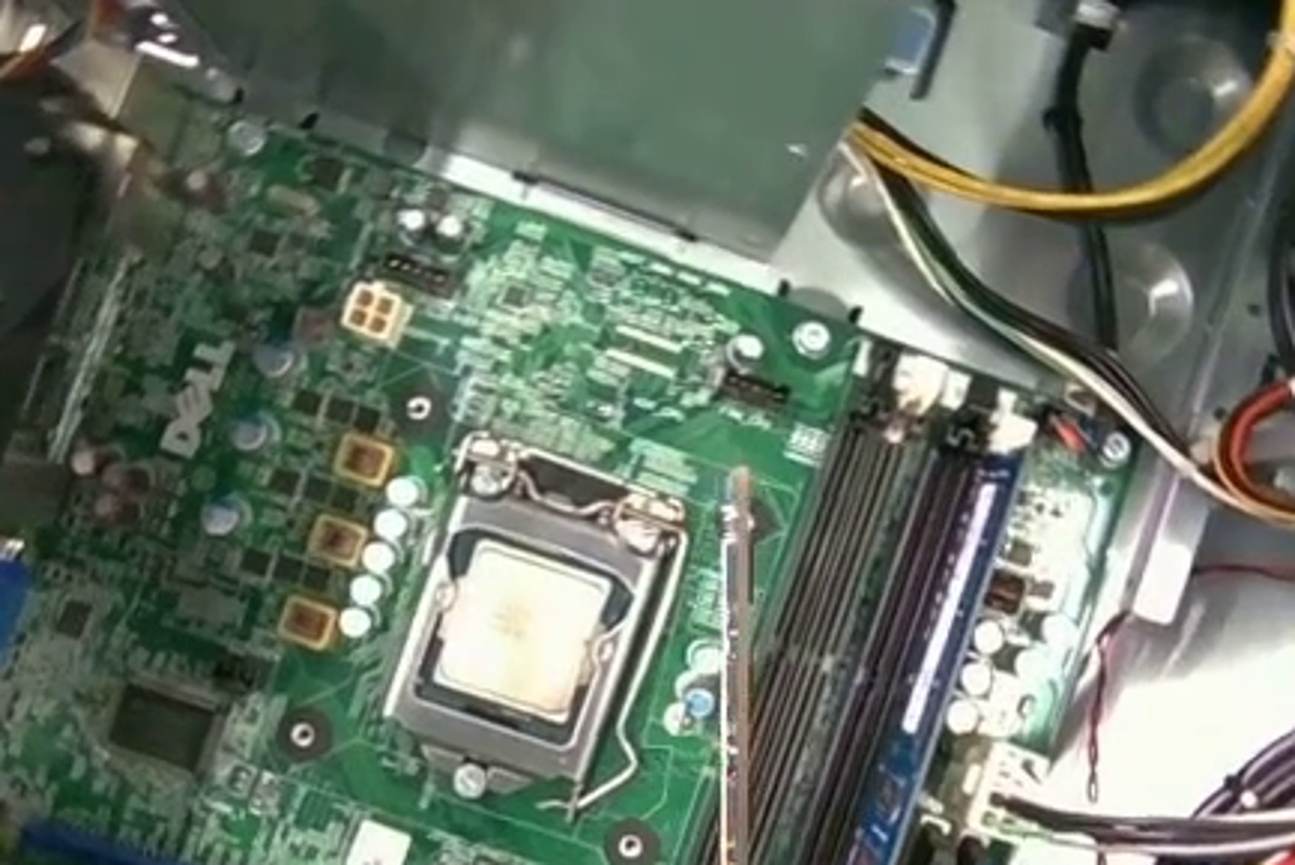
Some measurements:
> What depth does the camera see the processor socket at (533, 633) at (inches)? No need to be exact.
The depth is 10 inches.
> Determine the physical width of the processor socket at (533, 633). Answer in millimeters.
That'd be about 49 millimeters.
